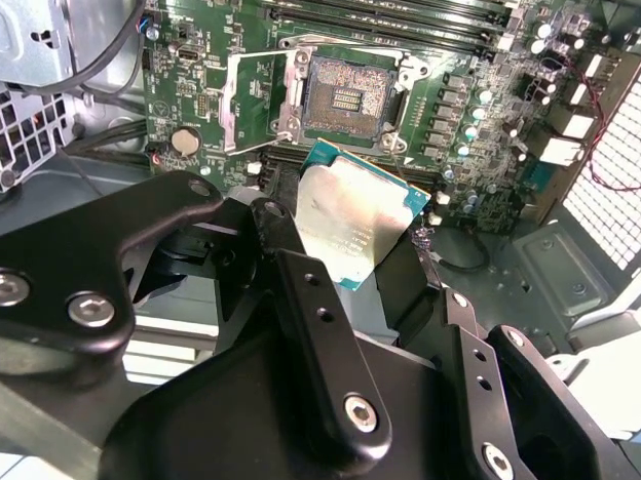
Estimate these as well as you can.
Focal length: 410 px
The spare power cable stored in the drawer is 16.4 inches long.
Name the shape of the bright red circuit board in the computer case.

The circuit board is green, not red.

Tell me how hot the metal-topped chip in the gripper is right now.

I can't tell the chip's temperature from a photo.

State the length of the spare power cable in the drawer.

The spare power cable is 16.4 inches long.

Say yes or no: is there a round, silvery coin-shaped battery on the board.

Yes, a round, silvery coin-shaped battery sits on the left part of the board.

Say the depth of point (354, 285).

15.9cm

